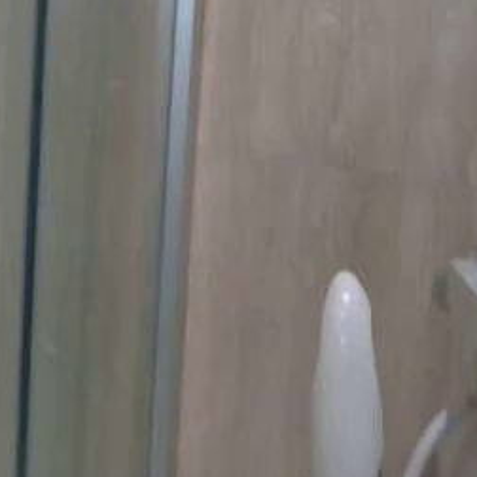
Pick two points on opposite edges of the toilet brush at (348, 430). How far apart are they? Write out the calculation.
Actual size ≈ 2.1 cm
Edges: (312, 430), (382, 431)
Apparent size = √((382 − 312)² + (431 − 430)²) = 70 px
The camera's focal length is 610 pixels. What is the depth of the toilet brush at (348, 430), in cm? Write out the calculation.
Depth = focal length × actual size / apparent size = 610 × 2.1 / 70 = 18.3 cm
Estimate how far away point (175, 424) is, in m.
0.855
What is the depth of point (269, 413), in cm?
85.5
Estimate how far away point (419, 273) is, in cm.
83.8
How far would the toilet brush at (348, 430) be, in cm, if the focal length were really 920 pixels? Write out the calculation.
Depth = focal length × actual size / apparent size = 920 × 2.1 / 70 = 27.6 cm
